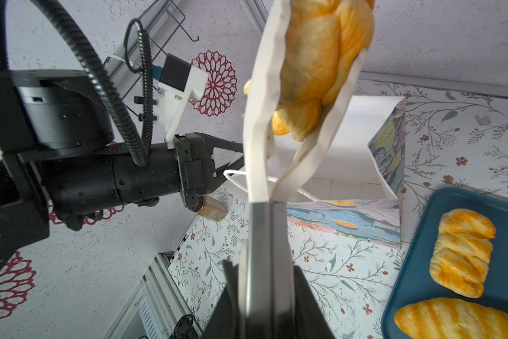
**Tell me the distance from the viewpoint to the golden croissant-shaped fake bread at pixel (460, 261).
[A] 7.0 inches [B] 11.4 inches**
[B] 11.4 inches

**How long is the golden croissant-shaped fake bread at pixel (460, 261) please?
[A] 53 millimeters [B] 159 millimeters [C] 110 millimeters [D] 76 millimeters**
[C] 110 millimeters

